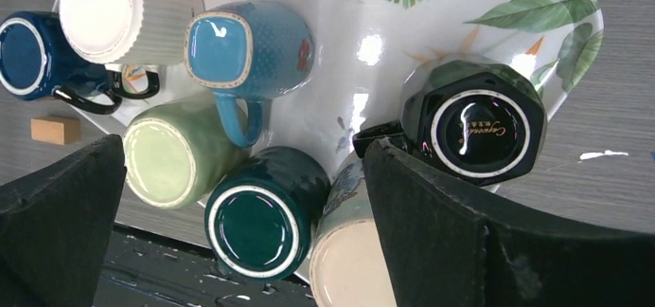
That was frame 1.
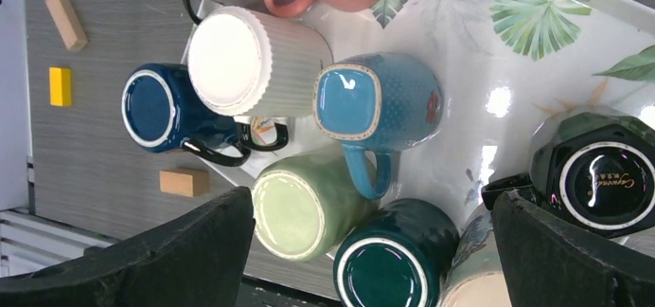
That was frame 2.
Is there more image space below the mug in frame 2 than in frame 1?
no
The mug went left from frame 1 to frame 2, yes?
no
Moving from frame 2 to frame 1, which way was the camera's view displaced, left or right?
right
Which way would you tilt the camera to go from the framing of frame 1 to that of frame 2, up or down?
up
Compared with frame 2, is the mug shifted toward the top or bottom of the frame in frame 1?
top
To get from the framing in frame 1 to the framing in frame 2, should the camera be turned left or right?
left
